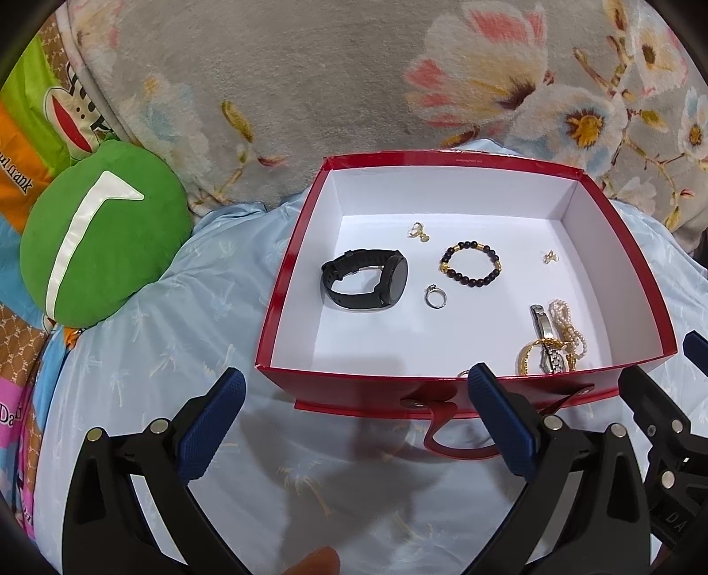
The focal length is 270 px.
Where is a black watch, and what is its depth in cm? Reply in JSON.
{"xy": [394, 274], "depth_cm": 23.5}
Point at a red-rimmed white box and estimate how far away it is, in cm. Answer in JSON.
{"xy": [384, 362], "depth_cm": 22.7}
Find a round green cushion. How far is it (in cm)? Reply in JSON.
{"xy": [131, 240], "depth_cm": 31.3}
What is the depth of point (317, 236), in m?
0.255
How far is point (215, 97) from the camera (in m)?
0.250
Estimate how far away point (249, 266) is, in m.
0.304
